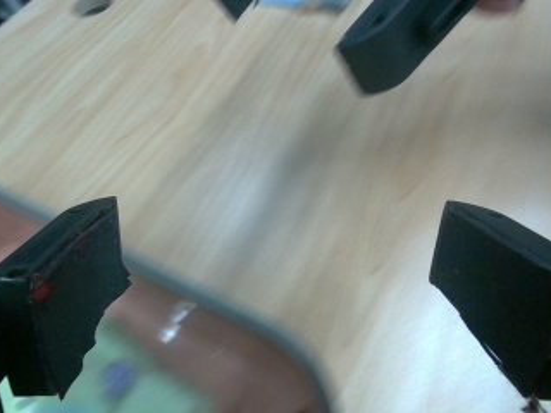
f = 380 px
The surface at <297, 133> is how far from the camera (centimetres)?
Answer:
30.2
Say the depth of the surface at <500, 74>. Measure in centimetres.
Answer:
32.4
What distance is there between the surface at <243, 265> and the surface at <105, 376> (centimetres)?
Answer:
10.3
